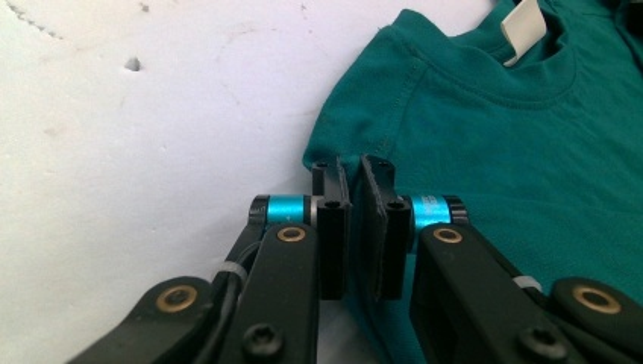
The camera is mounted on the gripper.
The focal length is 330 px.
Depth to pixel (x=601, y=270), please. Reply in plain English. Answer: 10.9 cm.
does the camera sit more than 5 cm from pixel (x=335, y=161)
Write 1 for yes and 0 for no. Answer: 1
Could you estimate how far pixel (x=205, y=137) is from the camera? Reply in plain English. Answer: About 11.3 cm.
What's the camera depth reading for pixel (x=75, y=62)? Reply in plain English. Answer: I'd estimate 11.5 cm.
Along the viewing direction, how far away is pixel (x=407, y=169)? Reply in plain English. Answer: The camera is 11.0 cm from pixel (x=407, y=169).
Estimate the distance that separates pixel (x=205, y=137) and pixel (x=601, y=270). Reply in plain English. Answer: 14.1 cm or so.
